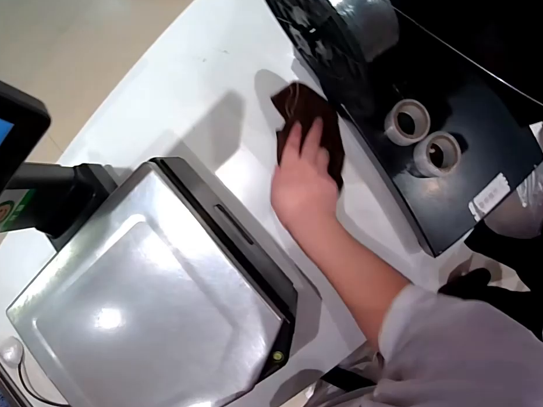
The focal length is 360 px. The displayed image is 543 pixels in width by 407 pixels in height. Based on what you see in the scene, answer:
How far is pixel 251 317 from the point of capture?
1.258 feet

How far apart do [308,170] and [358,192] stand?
3.88 inches

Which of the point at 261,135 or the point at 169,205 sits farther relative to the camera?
the point at 261,135

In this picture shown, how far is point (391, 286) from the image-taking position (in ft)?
1.358

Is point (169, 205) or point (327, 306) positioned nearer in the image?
point (169, 205)

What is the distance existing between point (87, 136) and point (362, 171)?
18.03 inches

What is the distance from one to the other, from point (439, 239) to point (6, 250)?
822 millimetres

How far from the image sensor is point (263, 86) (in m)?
0.533

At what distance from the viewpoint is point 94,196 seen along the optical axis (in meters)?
0.492

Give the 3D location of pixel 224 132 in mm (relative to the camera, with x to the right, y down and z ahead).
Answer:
(-72, -109, 538)

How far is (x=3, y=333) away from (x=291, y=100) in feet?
2.589

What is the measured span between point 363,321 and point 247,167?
0.917ft

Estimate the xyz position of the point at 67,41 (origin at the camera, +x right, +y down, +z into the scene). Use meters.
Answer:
(-1.087, -0.892, 1.579)

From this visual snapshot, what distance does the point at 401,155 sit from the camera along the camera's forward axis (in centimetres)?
46.1

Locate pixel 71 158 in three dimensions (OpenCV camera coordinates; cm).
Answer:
(-35.2, -7.9, 56.2)

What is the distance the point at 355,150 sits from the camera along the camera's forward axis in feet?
1.703

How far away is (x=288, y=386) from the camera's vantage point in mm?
546

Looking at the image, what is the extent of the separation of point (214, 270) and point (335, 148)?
25.4 centimetres

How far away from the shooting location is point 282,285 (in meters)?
0.471

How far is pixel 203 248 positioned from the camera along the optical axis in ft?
1.286
